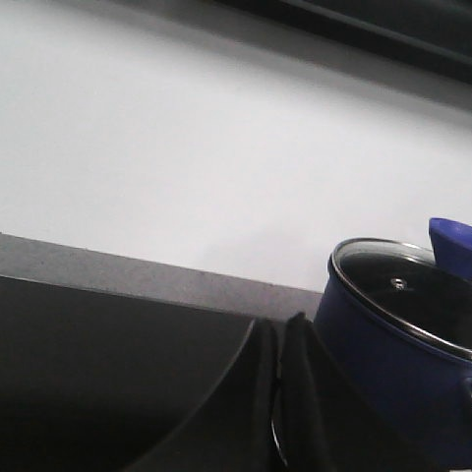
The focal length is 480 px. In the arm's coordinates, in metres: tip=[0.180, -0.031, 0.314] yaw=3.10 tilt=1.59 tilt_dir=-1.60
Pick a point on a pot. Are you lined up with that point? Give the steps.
Pot: pixel (444, 348)
Going straight down, the gripper lands: below the image
Error right in the image ≈ 0.113 m
Error up in the image ≈ 0.131 m
Image right, in the arm's axes = (cos(yaw), sin(yaw)) = (cos(3.10), sin(3.10)) = (-0.999, 0.042)
Image up, in the arm's axes = (-sin(yaw), cos(yaw)) = (-0.042, -0.999)
Move = error right · image right + error up · image up = 0.113 · (-0.999, 0.042) + 0.131 · (-0.042, -0.999) = (-0.118, -0.126) m
Goal = tip + move = (0.180, -0.031) + (-0.118, -0.126) = (0.062, -0.157) m
Length of the move = √((-0.118)² + (-0.126)²) = 0.173 m
Lined up (within 0.02 m)? 0.173 ≥ 0.02, so no
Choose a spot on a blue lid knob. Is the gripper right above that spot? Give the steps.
Blue lid knob: pixel (466, 251)
Going straight down, the gripper lands: below the image
Error right in the image ≈ 0.129 m
Error up in the image ≈ 0.186 m
Image right, in the arm's axes = (cos(yaw), sin(yaw)) = (cos(3.10), sin(3.10)) = (-0.999, 0.042)
Image up, in the arm's axes = (-sin(yaw), cos(yaw)) = (-0.042, -0.999)
Move = error right · image right + error up · image up = 0.129 · (-0.999, 0.042) + 0.186 · (-0.042, -0.999) = (-0.137, -0.180) m
Goal = tip + move = (0.180, -0.031) + (-0.137, -0.180) = (0.043, -0.211) m
Length of the move = √((-0.137)² + (-0.180)²) = 0.226 m
Lined up (within 0.02 m)? 0.226 ≥ 0.02, so no
